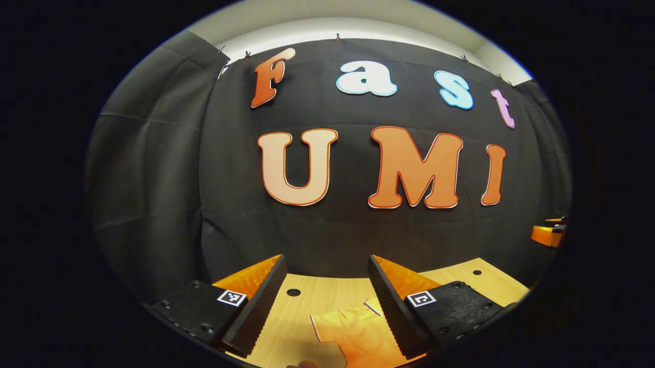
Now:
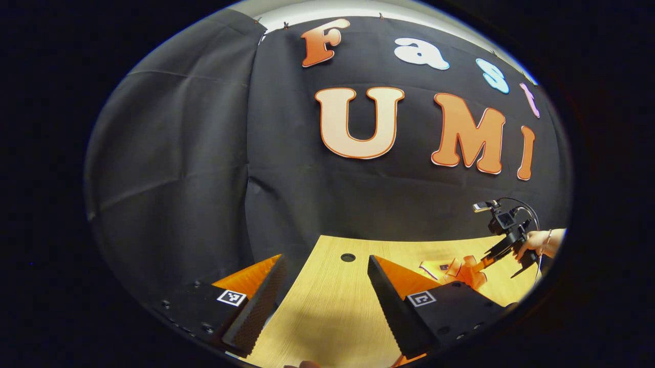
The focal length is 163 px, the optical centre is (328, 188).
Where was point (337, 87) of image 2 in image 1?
[276, 131]
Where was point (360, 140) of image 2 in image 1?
[296, 187]
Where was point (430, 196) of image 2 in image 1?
[373, 237]
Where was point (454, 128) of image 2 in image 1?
[394, 166]
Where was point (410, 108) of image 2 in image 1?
[344, 150]
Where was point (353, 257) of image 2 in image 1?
[298, 292]
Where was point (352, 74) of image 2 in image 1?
[291, 115]
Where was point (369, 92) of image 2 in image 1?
[304, 136]
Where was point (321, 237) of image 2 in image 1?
hidden
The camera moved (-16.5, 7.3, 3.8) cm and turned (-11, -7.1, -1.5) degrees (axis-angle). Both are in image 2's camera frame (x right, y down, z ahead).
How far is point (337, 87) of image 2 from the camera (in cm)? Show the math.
Same point in image 1: (276, 131)
Lens distortion: too large to triangulate
Estimated depth ≈ 53.5 cm
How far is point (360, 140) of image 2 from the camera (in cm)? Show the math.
Same point in image 1: (296, 187)
Lens distortion: too large to triangulate
Estimated depth ≈ 58.2 cm
